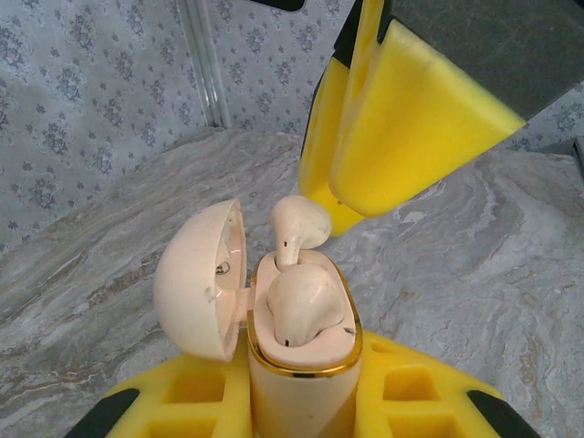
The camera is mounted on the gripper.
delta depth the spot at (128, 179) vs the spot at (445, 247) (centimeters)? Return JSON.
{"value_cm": 21.3}
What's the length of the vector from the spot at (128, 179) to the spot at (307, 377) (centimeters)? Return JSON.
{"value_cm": 63.9}
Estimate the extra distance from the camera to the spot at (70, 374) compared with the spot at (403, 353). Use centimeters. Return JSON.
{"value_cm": 24.0}
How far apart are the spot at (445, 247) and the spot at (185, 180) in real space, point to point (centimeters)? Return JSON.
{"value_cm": 41.4}
